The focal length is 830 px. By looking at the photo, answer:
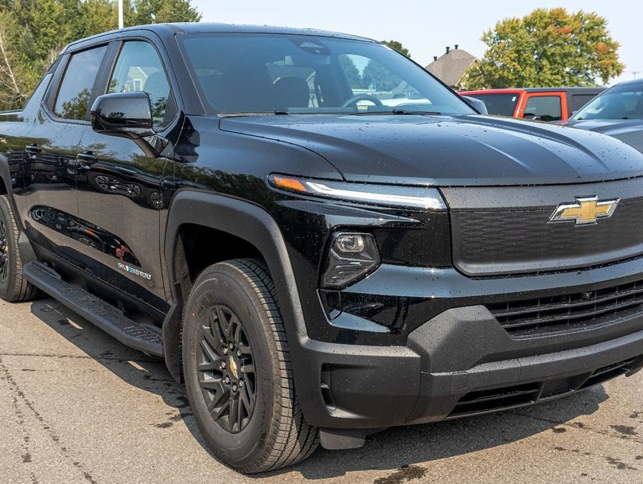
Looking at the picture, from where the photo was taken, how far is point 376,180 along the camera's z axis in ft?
9.33

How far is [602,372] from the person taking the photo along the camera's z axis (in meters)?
3.29

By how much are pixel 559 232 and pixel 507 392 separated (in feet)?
2.00

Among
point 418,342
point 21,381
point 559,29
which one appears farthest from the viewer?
point 559,29

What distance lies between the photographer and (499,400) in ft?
9.80

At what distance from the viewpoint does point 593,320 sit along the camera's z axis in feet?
10.3

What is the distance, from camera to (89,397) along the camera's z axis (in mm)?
4257

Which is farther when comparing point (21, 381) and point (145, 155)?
point (21, 381)

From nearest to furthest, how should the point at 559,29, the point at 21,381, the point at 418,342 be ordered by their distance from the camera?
the point at 418,342 → the point at 21,381 → the point at 559,29

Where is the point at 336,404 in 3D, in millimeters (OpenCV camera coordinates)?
(51, 561, 2866)

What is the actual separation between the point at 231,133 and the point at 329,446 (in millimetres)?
1303

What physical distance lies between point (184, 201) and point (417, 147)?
104 centimetres

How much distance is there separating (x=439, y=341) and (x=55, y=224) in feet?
10.3

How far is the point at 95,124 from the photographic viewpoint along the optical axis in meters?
4.18

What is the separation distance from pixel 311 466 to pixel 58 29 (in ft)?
258

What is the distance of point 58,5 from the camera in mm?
75577

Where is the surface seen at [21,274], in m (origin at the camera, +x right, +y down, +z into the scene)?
(-2.18, 0.23, 6.07)

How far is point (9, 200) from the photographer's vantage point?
6019 millimetres

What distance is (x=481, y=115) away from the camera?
4264mm

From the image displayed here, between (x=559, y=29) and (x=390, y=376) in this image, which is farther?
(x=559, y=29)

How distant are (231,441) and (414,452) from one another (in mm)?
794

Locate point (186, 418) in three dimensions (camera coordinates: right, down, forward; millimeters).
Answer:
(-637, 833, 3946)

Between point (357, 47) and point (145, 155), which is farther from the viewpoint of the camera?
point (357, 47)
